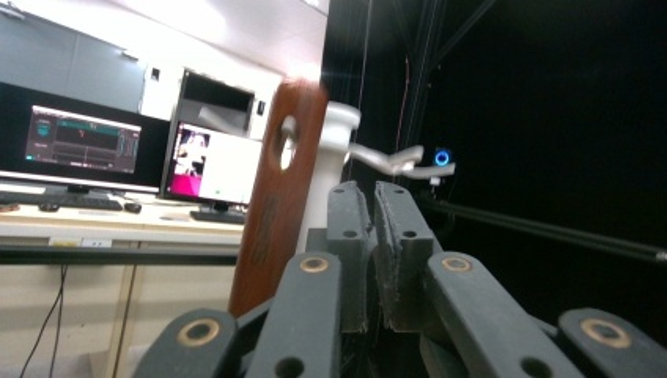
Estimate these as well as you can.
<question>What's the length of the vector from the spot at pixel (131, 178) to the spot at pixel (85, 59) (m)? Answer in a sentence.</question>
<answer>The distance of the spot at pixel (131, 178) from the spot at pixel (85, 59) is about 2.86 metres.</answer>
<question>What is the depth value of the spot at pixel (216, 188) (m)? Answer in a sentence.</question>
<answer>Relative to the camera, the spot at pixel (216, 188) sits at a depth of 1.67 metres.</answer>
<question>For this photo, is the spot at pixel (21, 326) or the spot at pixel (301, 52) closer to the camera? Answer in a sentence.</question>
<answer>Of the two, the spot at pixel (21, 326) and the spot at pixel (301, 52), the one nearest the camera is the spot at pixel (21, 326).</answer>
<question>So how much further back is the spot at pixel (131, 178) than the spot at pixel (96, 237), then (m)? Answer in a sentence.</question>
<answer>From the viewpoint, the spot at pixel (131, 178) is farther than the spot at pixel (96, 237) by approximately 0.40 metres.</answer>
